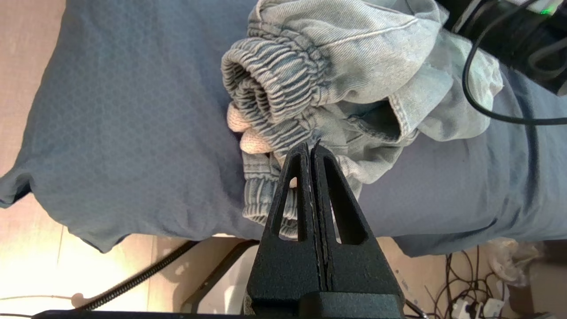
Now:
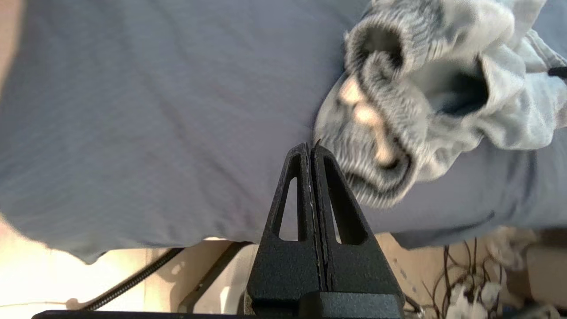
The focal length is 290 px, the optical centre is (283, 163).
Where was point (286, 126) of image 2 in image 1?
hidden
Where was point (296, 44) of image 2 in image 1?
hidden
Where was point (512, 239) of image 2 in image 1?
[514, 255]
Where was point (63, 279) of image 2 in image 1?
[70, 274]
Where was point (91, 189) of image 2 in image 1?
[120, 171]
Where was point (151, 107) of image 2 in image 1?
[179, 98]
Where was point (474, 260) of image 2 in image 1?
[476, 274]
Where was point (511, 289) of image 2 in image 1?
[514, 307]
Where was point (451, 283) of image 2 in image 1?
[452, 297]
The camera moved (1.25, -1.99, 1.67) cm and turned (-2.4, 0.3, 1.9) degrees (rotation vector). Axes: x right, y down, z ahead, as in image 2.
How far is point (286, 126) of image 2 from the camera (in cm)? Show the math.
Same point in image 1: hidden, so can't triangulate
Estimated depth ≈ 29.9 cm
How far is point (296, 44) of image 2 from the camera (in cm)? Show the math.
Same point in image 1: hidden, so can't triangulate
Estimated depth ≈ 30.8 cm
